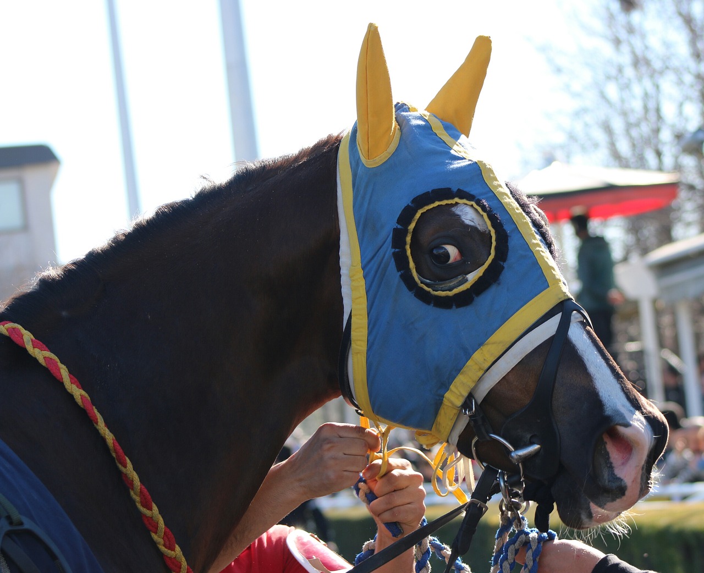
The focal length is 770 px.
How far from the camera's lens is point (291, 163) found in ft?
6.97

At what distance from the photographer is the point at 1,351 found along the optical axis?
173 centimetres

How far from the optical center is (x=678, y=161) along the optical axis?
60.2ft

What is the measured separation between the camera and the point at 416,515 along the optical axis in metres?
2.22

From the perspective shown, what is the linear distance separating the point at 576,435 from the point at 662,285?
11129 millimetres

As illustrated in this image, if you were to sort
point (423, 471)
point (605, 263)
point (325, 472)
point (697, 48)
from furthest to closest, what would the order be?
point (697, 48) > point (423, 471) > point (605, 263) > point (325, 472)

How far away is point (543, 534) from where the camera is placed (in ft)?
7.01

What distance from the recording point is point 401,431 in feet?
49.9

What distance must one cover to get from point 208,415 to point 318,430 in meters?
0.41

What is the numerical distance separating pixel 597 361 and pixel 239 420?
860 millimetres

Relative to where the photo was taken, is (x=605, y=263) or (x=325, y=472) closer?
(x=325, y=472)

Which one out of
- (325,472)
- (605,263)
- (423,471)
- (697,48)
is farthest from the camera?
(697,48)

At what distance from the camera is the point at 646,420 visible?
1.77 metres

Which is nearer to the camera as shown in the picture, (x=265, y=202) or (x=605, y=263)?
(x=265, y=202)

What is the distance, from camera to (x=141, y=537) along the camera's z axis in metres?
1.71

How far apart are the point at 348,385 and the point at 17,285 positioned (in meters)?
0.95

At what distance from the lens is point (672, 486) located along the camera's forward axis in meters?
6.48

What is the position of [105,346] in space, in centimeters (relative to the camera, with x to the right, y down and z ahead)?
(-57, 14, 180)

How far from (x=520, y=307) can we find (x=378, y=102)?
62cm

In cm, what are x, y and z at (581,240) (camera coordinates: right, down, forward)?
(218, -44, 731)

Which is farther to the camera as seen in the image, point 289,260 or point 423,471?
point 423,471

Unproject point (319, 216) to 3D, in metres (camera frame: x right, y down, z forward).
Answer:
(-0.08, -0.18, 2.00)

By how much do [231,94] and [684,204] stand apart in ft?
51.1
